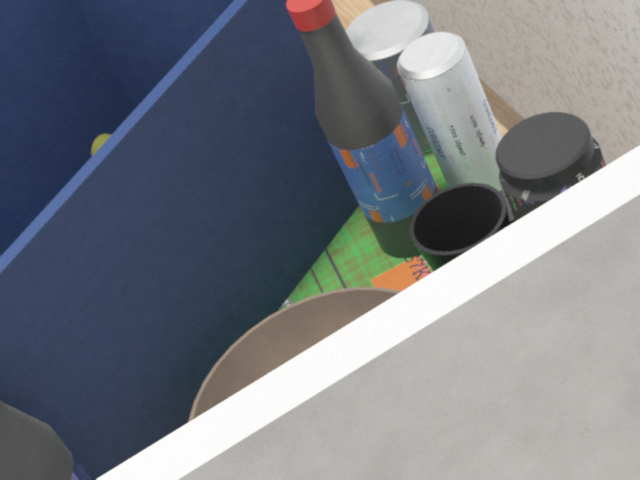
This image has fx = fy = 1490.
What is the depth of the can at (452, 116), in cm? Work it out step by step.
Real size ≈ 5.1 cm
Opposite edges: (423, 128), (487, 103)
Apparent size = √((487 − 423)² + (128 − 103)²) = 69 px
Depth = focal length × real size ÷ apparent size = 1490 × 5.1 ÷ 69 = 110.1 cm
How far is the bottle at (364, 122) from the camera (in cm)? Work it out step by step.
Real size ≈ 5.9 cm
Opposite edges: (327, 139), (401, 106)
Apparent size = √((401 − 327)² + (139 − 106)²) = 81 px
Depth = focal length × real size ÷ apparent size = 1490 × 5.9 ÷ 81 = 108.5 cm
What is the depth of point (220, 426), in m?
0.487
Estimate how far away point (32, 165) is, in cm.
131.9
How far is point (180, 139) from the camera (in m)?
1.049
